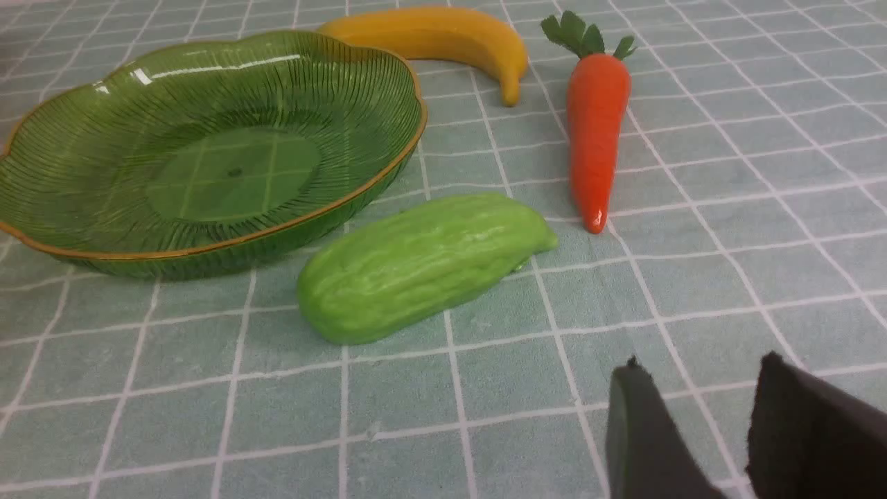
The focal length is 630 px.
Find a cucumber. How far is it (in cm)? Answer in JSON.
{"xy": [417, 262], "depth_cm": 26.6}
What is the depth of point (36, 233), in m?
0.324
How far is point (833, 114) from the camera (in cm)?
40.7
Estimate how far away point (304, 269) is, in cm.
27.0
